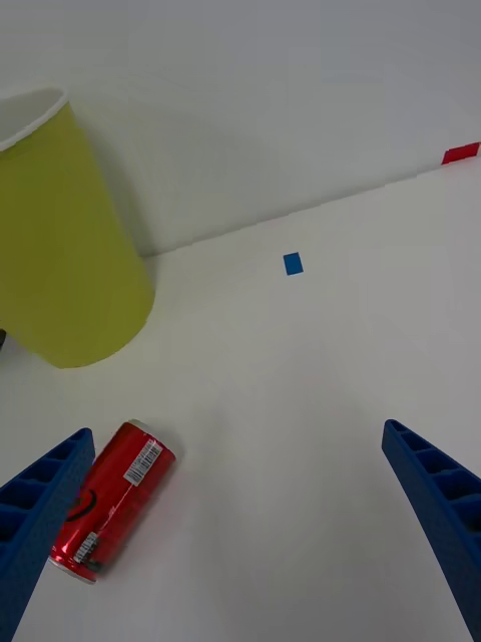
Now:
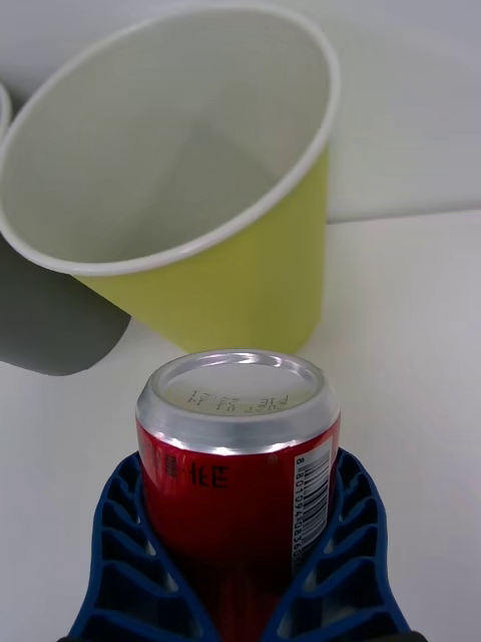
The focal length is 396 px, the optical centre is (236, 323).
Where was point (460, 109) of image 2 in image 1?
[215, 154]
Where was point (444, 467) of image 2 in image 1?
[238, 392]
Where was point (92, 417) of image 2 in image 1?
out of view
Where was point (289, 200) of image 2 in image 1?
[25, 157]
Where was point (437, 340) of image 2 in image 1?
[235, 309]
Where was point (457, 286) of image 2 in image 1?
[251, 273]
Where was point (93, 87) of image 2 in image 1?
out of view
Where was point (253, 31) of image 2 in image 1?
[44, 108]
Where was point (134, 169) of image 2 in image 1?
out of view
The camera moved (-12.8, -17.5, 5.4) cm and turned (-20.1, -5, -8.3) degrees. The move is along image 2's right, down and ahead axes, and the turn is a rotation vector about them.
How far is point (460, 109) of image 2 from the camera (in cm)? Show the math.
Match in image 1: (215, 154)
Lens distortion: small
With the camera's turn undone = (215, 154) rotated by (20.1, 5, 8.3) degrees = (292, -48)
Disparity in x = 292 - 460 = -168 px
Pixels from centre = 292 - 236 = 56 px
Depth = (focal length * move right - pixels from centre * move ahead) / disparity = (396 * (-12.8) - 56 * 5.4) / (-168) = (-5068.8 - 302.4) / (-168) = -5371.2 / (-168) = 32.0 cm
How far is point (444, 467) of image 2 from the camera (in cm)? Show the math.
Match in image 1: (238, 392)
Lens distortion: small
With the camera's turn undone = (238, 392) rotated by (20.1, 5, 8.3) degrees = (273, 254)
Disparity in y = 254 - 467 = -213 px
Pixels from centre = 254 - 323 = -69 px
Depth = (focal length * move down - pixels from centre * move ahead) / disparity = (396 * (-17.5) - (-69) * 5.4) / (-213) = (-6930 - (-372.6)) / (-213) = -6557.4 / (-213) = 30.8 cm
